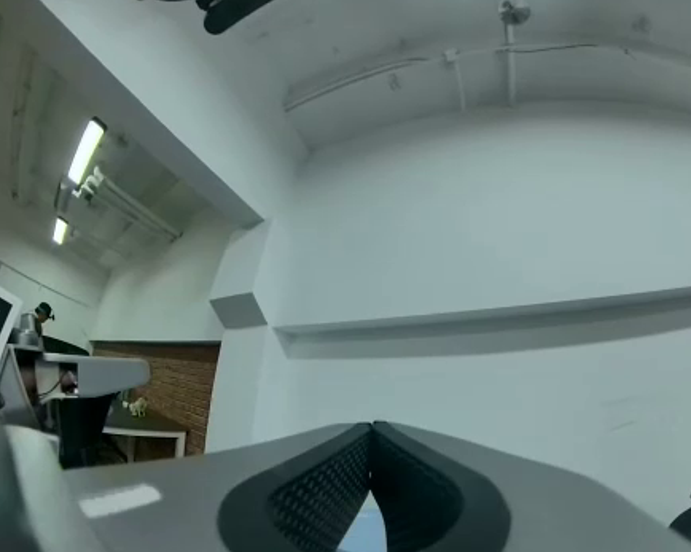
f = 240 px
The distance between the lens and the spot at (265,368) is 1.18 m.
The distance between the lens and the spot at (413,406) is 0.92 m.
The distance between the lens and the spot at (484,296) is 0.86 m.
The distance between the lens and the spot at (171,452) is 1.41 m.
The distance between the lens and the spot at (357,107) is 1.72 m.
